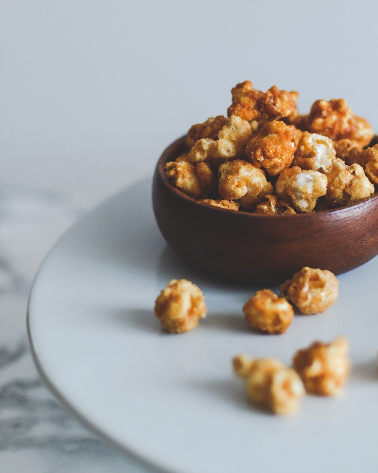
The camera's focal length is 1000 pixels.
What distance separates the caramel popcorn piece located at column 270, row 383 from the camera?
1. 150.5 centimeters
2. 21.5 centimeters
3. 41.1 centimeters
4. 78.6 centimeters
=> 3
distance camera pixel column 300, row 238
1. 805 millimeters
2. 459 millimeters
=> 2
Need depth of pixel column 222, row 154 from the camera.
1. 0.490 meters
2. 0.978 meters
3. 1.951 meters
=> 1
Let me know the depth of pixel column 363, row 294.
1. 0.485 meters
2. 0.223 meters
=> 1
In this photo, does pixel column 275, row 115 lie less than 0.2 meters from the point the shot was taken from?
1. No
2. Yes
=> 1
